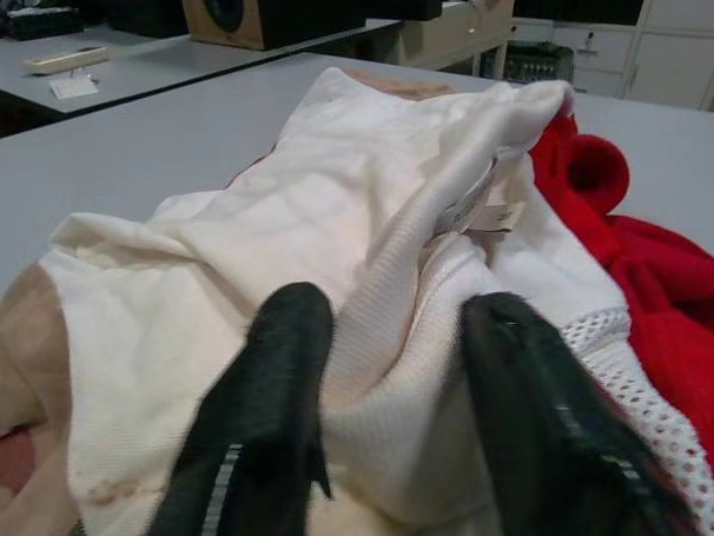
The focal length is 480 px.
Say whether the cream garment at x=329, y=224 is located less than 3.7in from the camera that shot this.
no
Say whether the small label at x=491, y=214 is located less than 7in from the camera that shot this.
yes
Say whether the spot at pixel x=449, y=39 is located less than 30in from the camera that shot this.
no
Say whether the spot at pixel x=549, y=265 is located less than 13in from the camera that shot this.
yes
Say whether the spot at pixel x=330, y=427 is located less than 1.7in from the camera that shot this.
no
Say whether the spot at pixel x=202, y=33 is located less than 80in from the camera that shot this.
yes
